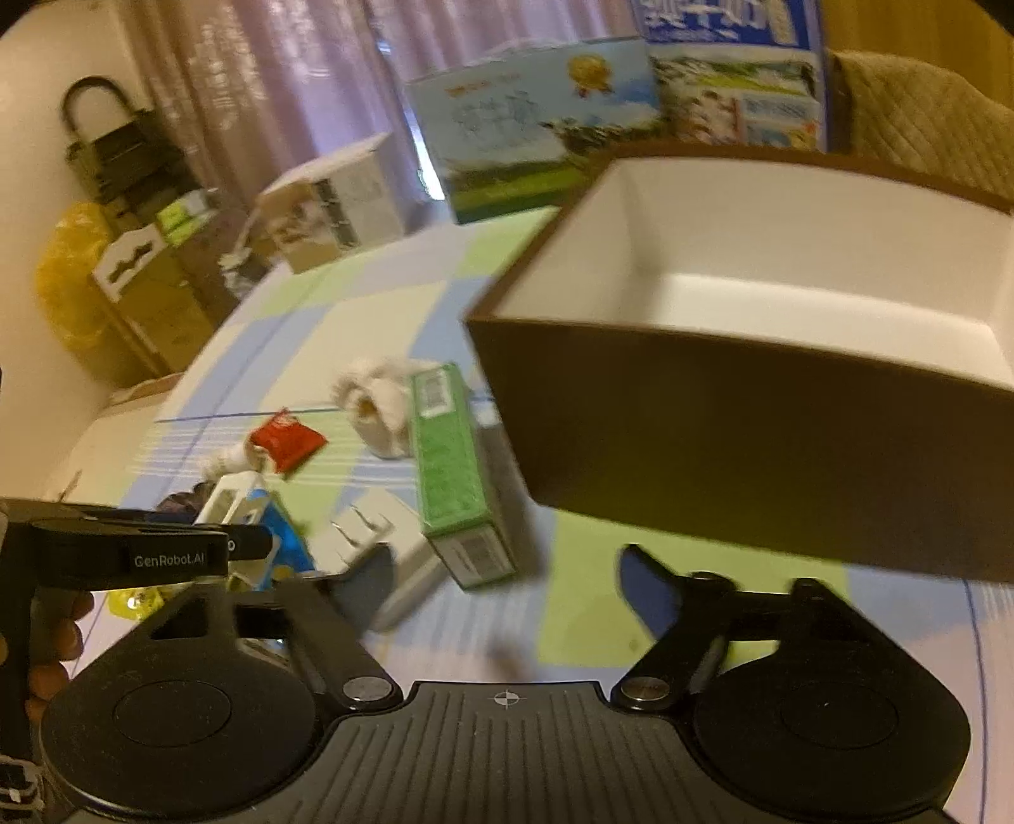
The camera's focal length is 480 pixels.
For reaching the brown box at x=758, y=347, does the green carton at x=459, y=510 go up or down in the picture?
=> up
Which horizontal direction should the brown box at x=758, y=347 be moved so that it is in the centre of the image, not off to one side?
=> left
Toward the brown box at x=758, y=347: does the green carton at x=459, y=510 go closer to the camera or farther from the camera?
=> closer
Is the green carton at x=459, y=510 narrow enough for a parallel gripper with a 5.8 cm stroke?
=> yes
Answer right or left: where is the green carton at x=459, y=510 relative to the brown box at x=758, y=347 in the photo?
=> left
